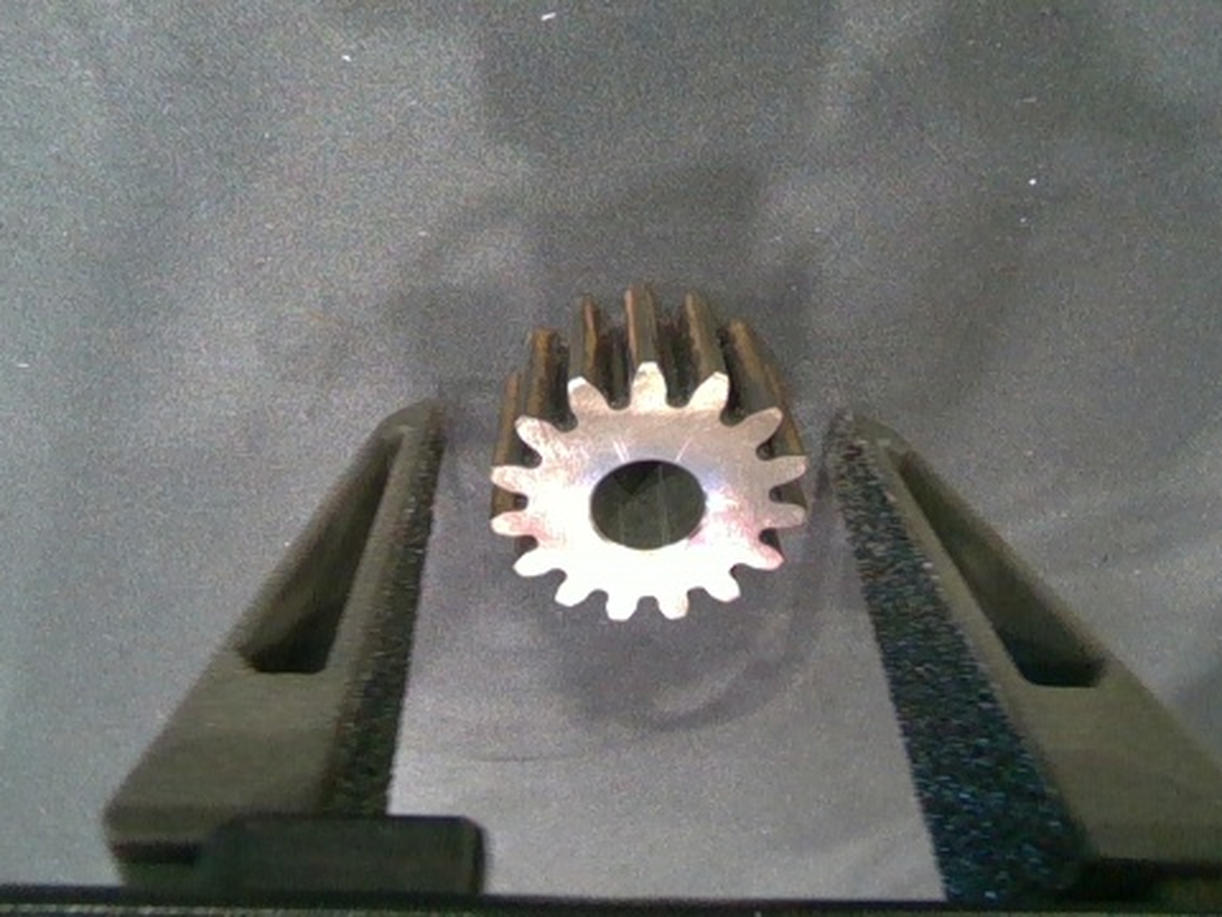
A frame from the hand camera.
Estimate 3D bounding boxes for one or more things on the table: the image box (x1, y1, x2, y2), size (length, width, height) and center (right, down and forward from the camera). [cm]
silver metal gear: [491, 288, 807, 622], [4.0, 3.9, 2.5], [0.5, -0.2, 11.6] cm

